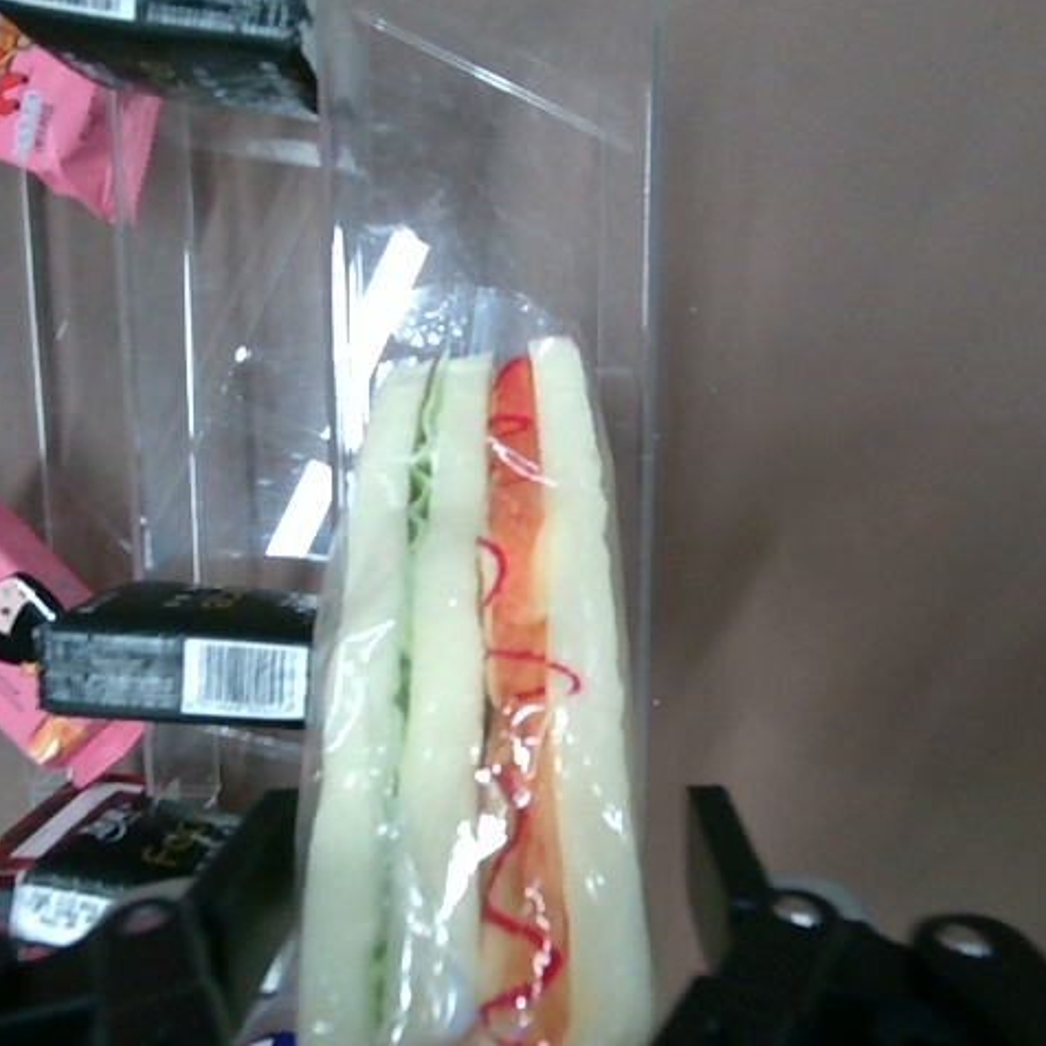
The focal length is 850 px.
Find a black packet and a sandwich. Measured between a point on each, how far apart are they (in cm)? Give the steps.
Black packet: at (165, 651), depth: about 21.9 cm
Sandwich: at (473, 915), depth: about 12.0 cm
Difference in the image plane: about 9.2 cm
Depth difference = 21.9 - 12.0 = 9.9 cm
Straight-line distance = sqrt(difference in the image plane^2 + depth difference^2) = sqrt(9.2^2 + 9.9^2) = 13.5 cm
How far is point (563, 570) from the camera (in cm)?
15.6
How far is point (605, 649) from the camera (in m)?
0.148
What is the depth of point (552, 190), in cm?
33.1
